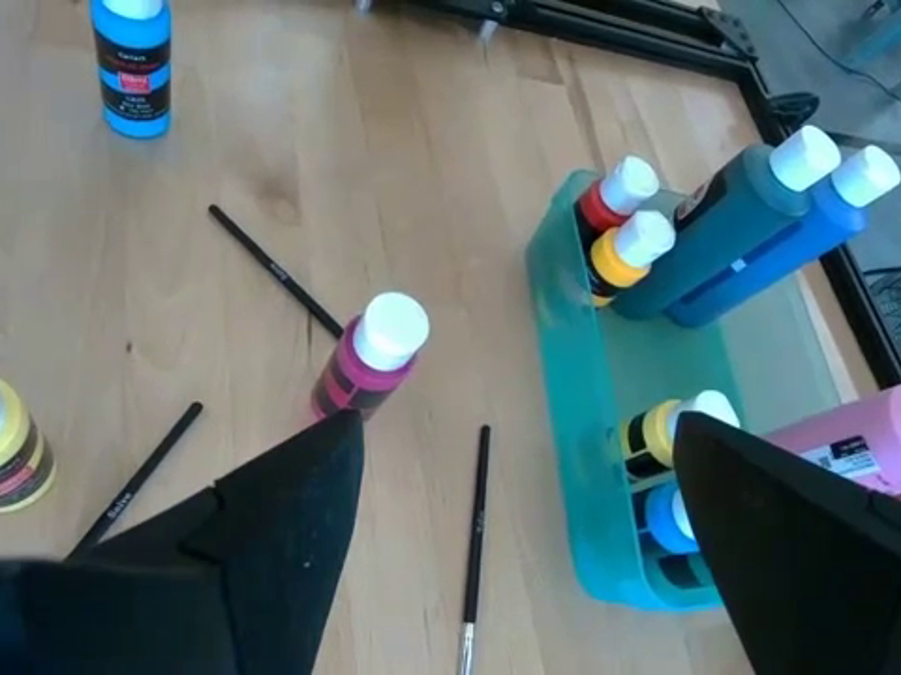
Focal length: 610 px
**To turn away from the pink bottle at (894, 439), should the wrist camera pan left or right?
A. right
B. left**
B.

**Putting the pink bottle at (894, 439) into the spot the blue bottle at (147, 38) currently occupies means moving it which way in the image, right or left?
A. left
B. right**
A.

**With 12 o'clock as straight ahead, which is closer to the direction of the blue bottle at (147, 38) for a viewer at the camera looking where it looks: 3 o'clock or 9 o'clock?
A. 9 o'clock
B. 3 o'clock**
A.

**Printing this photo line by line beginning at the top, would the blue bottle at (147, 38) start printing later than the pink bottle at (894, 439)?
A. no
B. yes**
A.

